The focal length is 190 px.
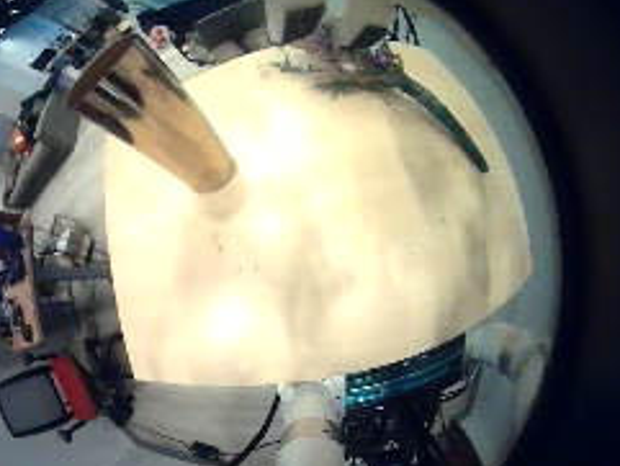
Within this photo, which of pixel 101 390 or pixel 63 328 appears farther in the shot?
pixel 63 328

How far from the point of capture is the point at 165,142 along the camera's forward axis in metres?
0.179

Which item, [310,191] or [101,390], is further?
[101,390]

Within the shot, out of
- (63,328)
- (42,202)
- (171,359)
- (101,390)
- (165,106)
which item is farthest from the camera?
(42,202)

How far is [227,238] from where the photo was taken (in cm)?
33.0

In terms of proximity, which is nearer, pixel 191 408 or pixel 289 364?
pixel 289 364

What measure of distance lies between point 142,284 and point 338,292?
39.9cm

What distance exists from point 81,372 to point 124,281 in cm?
117.5

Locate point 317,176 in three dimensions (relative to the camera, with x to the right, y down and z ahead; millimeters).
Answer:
(18, -100, 366)

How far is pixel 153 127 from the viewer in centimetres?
14.8

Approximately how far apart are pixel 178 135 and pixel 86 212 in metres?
1.974

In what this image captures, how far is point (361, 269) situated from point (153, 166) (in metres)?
0.492

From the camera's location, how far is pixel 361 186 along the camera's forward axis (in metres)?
0.369

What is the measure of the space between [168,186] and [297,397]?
50.7 cm

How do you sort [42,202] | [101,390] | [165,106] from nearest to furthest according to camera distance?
[165,106], [101,390], [42,202]

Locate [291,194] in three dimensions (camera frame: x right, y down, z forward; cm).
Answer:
(-2.9, -6.8, 35.5)

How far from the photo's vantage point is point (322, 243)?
0.344 metres

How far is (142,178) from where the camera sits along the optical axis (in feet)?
1.108

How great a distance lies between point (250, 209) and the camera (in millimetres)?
344

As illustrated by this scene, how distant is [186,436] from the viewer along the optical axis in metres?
0.723

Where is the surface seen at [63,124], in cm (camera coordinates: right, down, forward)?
(-247.7, -157.0, 83.1)

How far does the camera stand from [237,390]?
87.9 cm

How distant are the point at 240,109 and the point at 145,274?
0.431m
